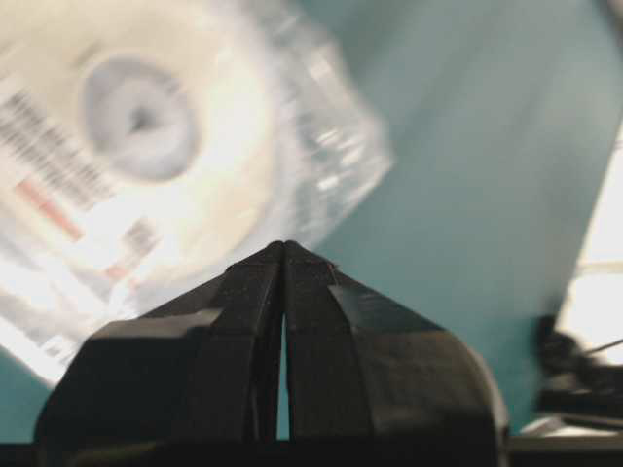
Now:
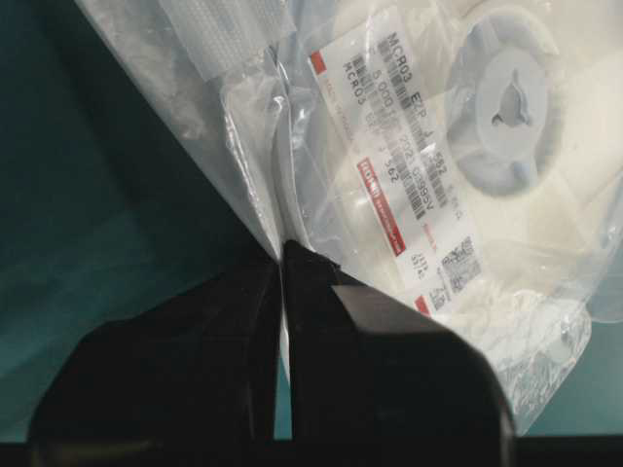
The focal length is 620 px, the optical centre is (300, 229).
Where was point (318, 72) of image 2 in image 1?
out of view
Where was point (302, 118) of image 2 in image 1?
out of view
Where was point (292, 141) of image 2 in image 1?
out of view
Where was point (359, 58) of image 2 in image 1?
out of view
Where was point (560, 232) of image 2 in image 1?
[231, 195]
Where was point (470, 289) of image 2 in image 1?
[152, 253]
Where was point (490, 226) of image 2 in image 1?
[156, 205]
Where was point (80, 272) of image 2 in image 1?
out of view
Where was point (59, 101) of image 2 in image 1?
out of view
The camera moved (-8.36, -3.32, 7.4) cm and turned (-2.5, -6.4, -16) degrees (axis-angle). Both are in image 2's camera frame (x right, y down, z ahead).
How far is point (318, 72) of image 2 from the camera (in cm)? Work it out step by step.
In image 1: out of view, so can't triangulate
Depth by eye ~ 16.0 cm
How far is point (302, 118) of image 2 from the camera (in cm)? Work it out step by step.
In image 1: out of view, so can't triangulate
Depth by eye ~ 16.0 cm
